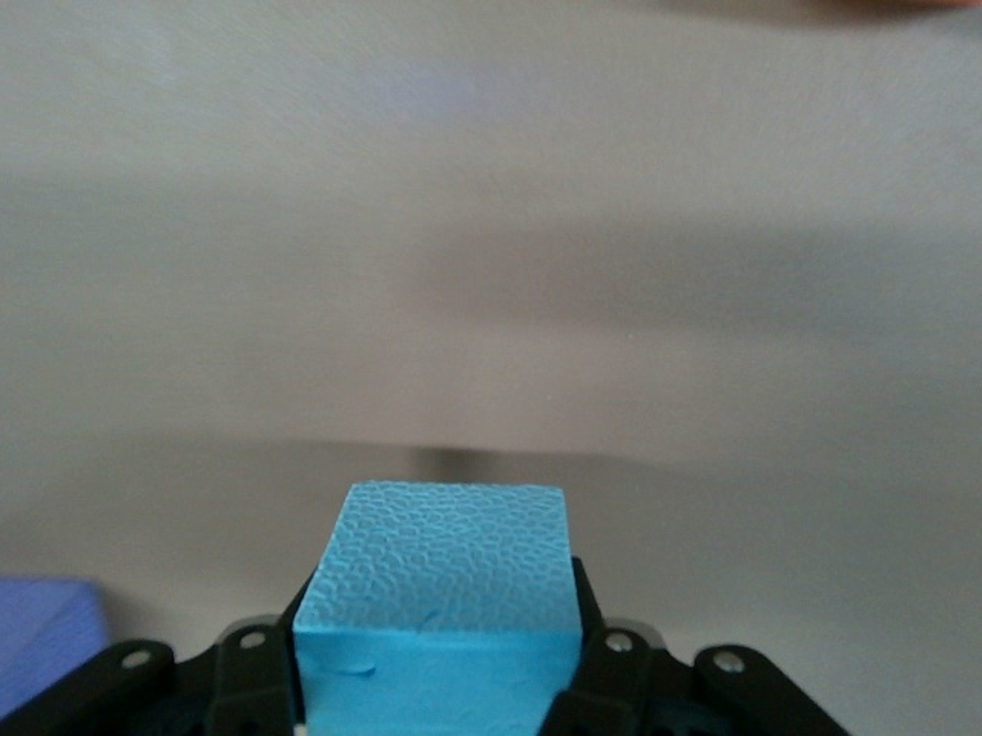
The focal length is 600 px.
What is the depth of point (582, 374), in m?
0.194
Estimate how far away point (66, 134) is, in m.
0.171
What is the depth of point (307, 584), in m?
0.136
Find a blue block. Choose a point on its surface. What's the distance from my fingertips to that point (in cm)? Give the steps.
Where the fingertips would meet: at (455, 586), depth ~ 16.4 cm
Blue block: at (438, 624), depth ~ 11.8 cm
Forward = object depth - fingertip depth = 11.8 - 16.4 = -4.6 cm
Right of the fingertips ~ 0.0 cm
Down from the fingertips ~ -0.9 cm
Distance = sqrt(forward**2 + right**2 + down**2) = sqrt((-4.6)**2 + 0.0**2 + (-0.9)**2) = 4.7 cm
